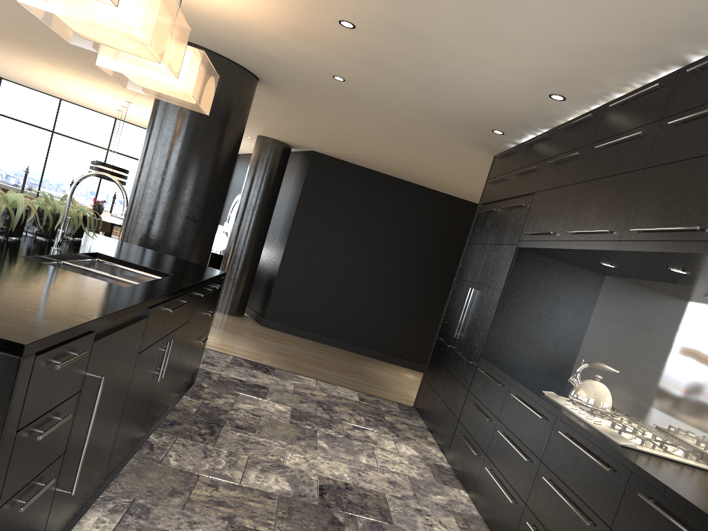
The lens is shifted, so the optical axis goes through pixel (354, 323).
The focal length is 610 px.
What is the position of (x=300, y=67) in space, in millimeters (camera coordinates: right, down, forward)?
(-422, -2019, 4803)

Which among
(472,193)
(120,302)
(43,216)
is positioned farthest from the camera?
(472,193)

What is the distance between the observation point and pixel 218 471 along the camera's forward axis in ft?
10.1

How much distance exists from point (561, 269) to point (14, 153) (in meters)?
12.2

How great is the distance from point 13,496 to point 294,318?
307 inches

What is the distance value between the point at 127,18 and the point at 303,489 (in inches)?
91.5

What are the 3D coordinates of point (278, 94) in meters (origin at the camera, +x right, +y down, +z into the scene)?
(-0.74, -2.26, 6.00)

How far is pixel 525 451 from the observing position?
3234mm

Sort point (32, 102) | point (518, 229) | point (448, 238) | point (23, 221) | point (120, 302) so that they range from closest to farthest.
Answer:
point (120, 302) → point (23, 221) → point (518, 229) → point (448, 238) → point (32, 102)

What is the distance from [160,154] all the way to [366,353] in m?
5.02

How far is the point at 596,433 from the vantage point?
268 centimetres

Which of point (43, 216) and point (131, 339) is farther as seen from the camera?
point (43, 216)

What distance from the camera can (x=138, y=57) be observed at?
9.95ft

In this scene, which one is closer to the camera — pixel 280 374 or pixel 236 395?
pixel 236 395

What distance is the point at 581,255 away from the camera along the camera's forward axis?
3.58 meters

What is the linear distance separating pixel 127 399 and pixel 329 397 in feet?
9.54

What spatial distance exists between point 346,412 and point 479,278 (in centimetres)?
155

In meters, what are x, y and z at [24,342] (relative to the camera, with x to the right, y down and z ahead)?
(-0.74, 0.04, 1.36)

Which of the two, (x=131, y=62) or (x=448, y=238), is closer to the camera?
(x=131, y=62)

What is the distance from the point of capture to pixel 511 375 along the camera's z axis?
12.6 ft

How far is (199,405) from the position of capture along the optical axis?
402 cm

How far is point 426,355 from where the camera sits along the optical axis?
9.55 meters

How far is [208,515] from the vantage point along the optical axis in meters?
2.62
